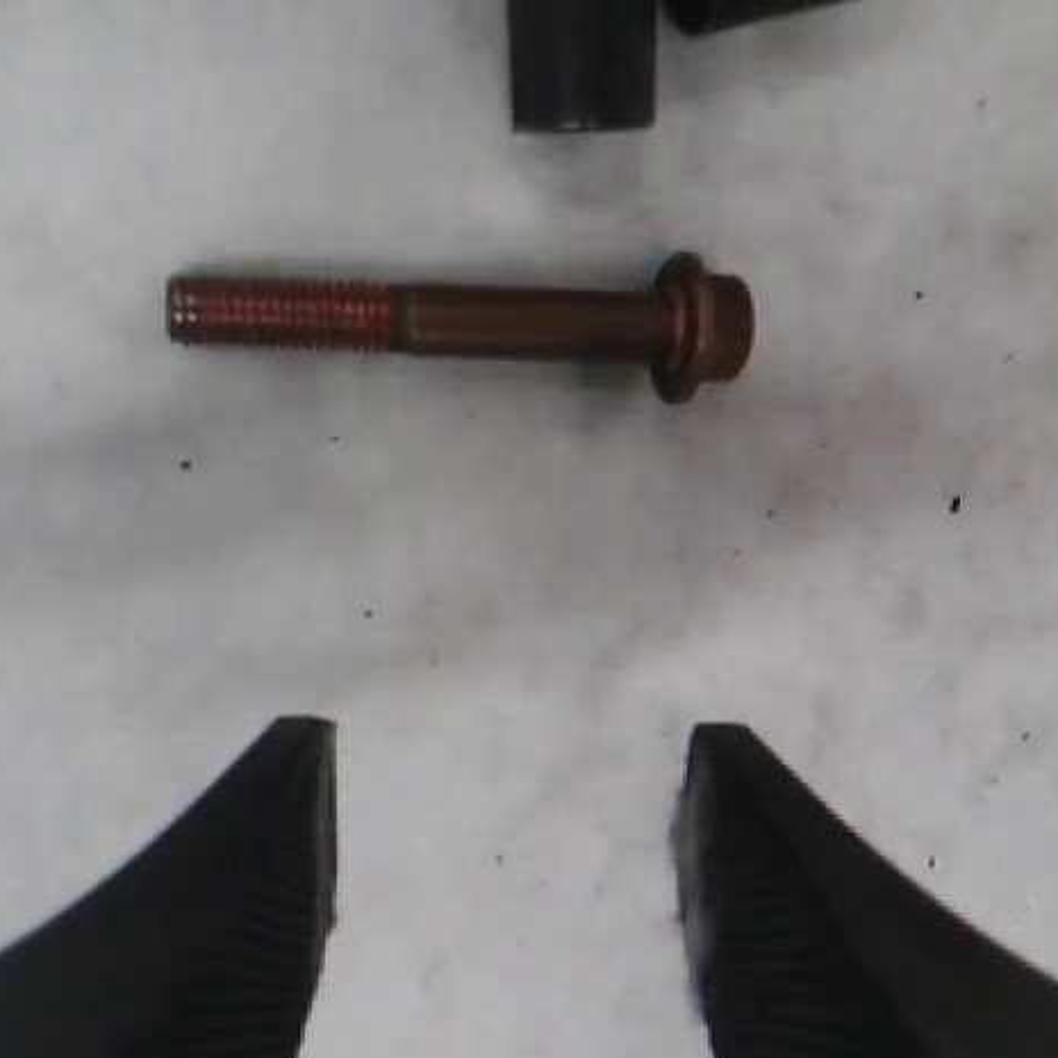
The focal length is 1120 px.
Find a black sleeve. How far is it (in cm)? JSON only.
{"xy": [581, 67], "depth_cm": 12.9}
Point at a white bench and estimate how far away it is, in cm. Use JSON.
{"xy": [23, 592], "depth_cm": 14.9}
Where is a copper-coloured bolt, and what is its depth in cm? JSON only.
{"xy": [451, 317], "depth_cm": 14.1}
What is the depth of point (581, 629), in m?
0.173
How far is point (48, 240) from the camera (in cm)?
13.6
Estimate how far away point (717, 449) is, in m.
0.168
